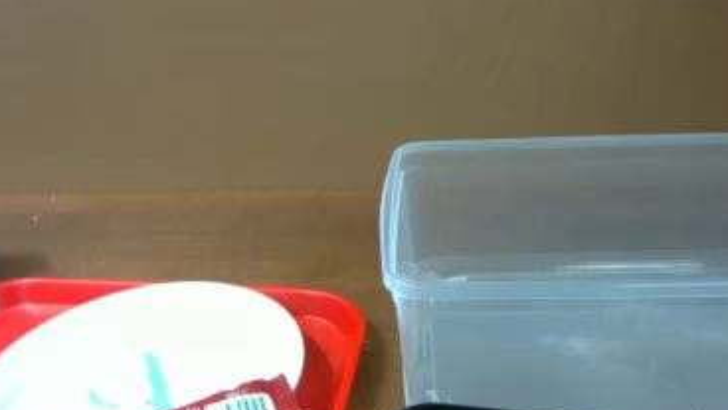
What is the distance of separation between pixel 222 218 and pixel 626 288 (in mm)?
404

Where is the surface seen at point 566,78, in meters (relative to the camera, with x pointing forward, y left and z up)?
(0.565, -0.181, 0.113)

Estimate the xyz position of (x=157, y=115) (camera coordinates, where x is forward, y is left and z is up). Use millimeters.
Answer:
(628, 197, 85)

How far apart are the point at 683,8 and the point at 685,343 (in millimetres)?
358

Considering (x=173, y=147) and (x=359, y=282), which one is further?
(x=173, y=147)

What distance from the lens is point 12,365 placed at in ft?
1.266

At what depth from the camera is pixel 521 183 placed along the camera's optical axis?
0.431m

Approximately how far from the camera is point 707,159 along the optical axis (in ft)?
1.364

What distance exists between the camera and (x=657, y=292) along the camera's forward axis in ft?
0.854

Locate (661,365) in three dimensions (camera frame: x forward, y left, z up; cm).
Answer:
(28.7, -13.8, -7.4)

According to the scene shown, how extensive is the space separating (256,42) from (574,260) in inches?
13.21

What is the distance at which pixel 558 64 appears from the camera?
56.1cm

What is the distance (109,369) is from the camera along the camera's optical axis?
1.303 ft

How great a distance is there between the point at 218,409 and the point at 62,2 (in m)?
0.438

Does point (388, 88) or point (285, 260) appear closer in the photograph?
point (285, 260)

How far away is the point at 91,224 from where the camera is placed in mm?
599

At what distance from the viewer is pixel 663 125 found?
0.572 meters

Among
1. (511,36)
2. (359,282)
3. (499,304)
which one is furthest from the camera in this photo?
(511,36)

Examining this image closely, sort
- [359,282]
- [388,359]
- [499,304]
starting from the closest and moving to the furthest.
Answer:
1. [499,304]
2. [388,359]
3. [359,282]

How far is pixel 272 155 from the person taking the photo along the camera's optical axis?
0.632m

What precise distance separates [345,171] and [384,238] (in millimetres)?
314

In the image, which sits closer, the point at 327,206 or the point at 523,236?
the point at 523,236

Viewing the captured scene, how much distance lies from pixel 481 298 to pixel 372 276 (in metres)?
0.214
